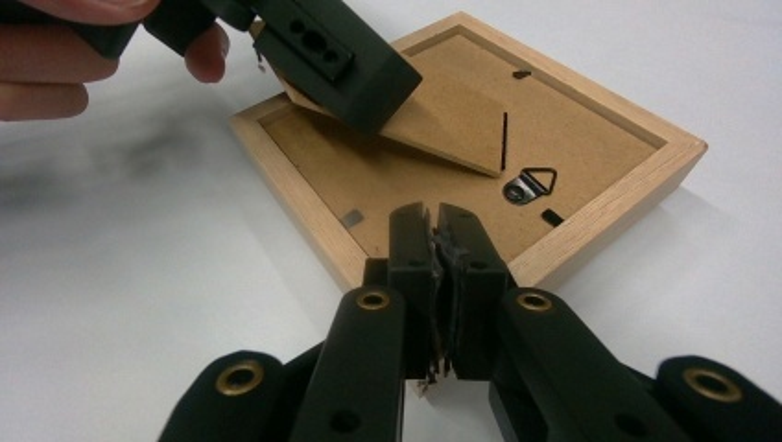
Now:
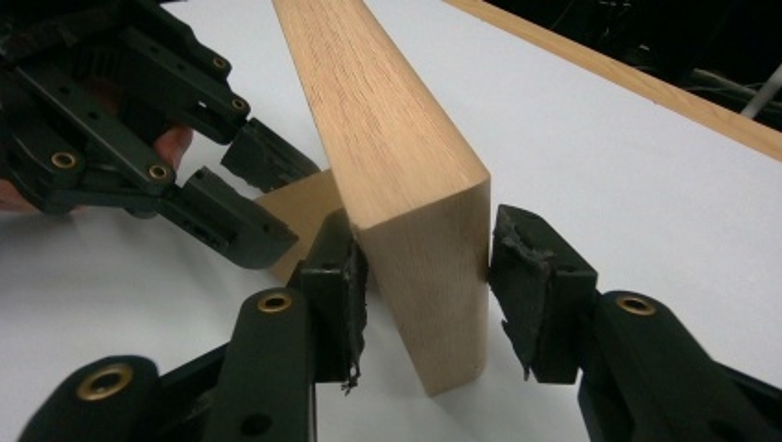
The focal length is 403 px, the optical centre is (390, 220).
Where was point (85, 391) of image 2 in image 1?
on the gripper
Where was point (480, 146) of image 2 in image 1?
[525, 40]
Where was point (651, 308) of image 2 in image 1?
on the gripper
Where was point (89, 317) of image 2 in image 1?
[65, 256]
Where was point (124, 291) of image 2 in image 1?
[103, 227]
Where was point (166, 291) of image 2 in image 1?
[149, 225]
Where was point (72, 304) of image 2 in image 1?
[49, 242]
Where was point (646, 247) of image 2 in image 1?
[762, 145]
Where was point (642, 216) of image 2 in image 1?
[755, 106]
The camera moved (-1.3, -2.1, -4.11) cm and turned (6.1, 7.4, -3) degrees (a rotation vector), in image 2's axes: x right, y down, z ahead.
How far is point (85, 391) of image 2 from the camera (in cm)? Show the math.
Same point in image 1: it moves with the camera, so can't triangulate
Depth ≈ 5.2 cm
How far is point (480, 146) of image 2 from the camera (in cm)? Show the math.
Same point in image 1: (525, 40)
Lens distortion: small
With the camera's turn undone = (525, 40) rotated by (-6.1, -7.4, 3) degrees = (473, 100)
Disparity in y = 100 - 146 = -46 px
Pixels from centre = 100 - 220 = -120 px
Depth = (focal length * move down - pixels from centre * move ahead) / disparity = (403 * (-2.1) - (-120) * (-4.11)) / (-46) = (-846.3 - 493.2) / (-46) = -1339.5 / (-46) = 29.1 cm
